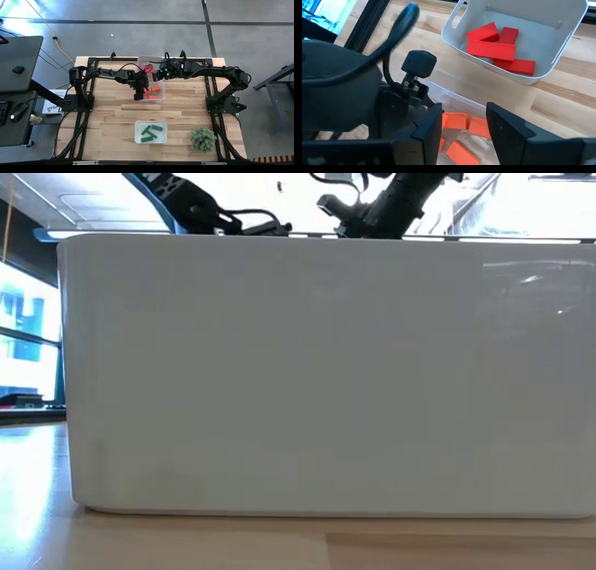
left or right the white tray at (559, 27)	right
